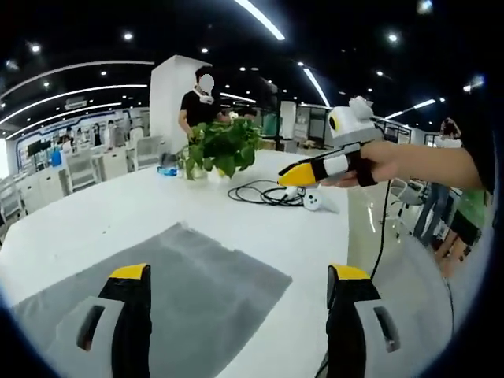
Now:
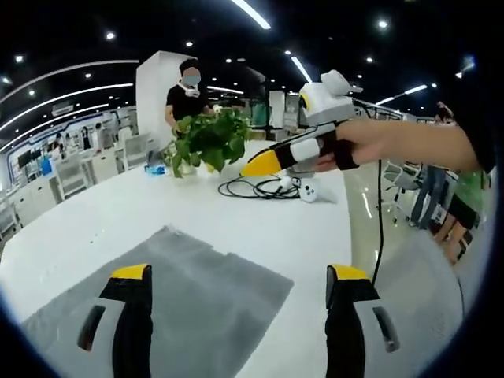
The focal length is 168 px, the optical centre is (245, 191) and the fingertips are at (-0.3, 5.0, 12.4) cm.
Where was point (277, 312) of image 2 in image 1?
[275, 303]
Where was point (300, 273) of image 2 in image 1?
[299, 272]
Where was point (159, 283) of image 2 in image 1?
[168, 272]
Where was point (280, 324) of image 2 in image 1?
[278, 315]
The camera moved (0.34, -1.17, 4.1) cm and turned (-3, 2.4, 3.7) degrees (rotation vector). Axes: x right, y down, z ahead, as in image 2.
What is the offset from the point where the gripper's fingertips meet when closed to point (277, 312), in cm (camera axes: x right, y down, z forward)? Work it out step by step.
In image 1: (275, 303)
Lens distortion: too large to triangulate
Depth by eye ≈ 20.9 cm
Right of the camera ≈ 5.0 cm
Down from the camera ≈ 18.9 cm
From the fingertips = (right, down, depth) − fingertips = (5.0, 18.9, 20.9) − (-0.3, 5.0, 12.4) = (5.3, 13.9, 8.5) cm
Between the fingers? no
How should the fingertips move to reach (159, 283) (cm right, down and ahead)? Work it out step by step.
In image 1: (168, 272)
Lens distortion: too large to triangulate
Depth by eye ≈ 24.5 cm
Right of the camera ≈ -15.9 cm
Down from the camera ≈ 16.9 cm
From the fingertips = (right, down, depth) − fingertips = (-15.9, 16.9, 24.5) − (-0.3, 5.0, 12.4) = (-15.6, 11.9, 12.1) cm
Between the fingers? no
